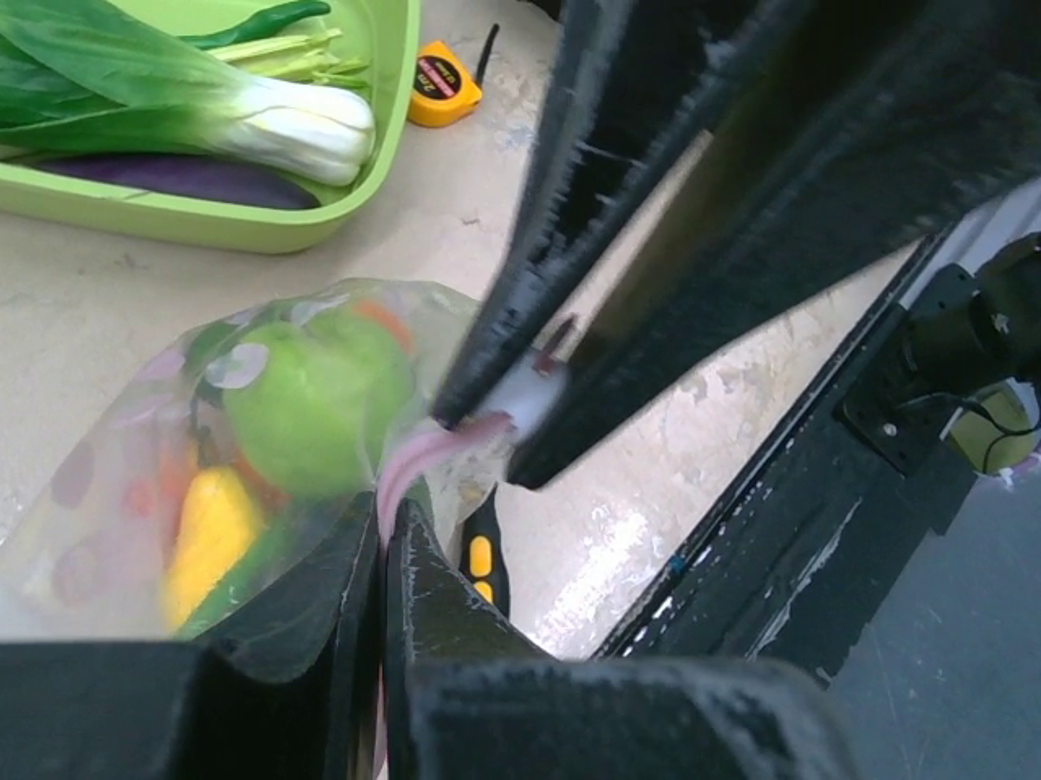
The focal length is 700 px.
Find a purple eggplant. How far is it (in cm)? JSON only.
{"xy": [182, 177], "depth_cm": 40.8}
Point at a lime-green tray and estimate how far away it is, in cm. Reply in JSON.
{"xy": [217, 228], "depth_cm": 39.4}
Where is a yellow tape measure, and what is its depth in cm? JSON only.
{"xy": [444, 83], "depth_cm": 50.8}
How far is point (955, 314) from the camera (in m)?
0.491
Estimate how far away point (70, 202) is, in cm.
37.4
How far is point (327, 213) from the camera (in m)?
0.384
